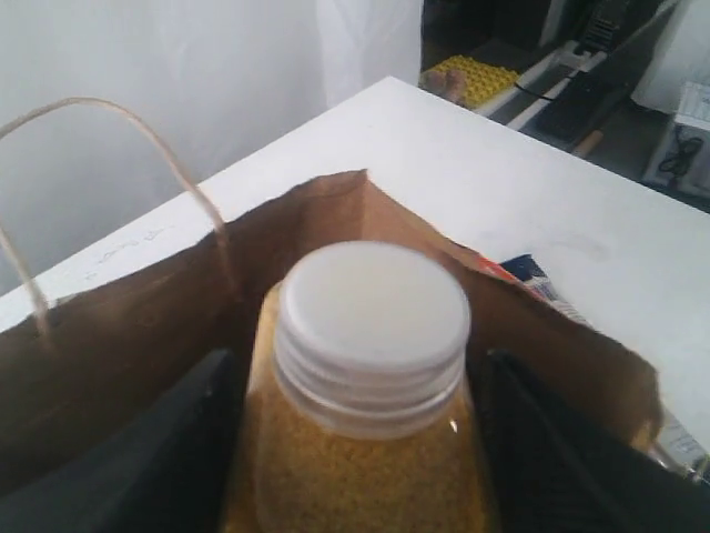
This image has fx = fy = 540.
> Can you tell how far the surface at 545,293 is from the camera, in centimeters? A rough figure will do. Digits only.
54
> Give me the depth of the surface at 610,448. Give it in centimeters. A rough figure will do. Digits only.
8
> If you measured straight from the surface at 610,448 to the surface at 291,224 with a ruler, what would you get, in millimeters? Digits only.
187
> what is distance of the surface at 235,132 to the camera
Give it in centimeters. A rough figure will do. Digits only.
76
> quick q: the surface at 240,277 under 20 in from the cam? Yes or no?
Yes.
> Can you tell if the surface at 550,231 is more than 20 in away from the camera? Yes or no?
Yes.
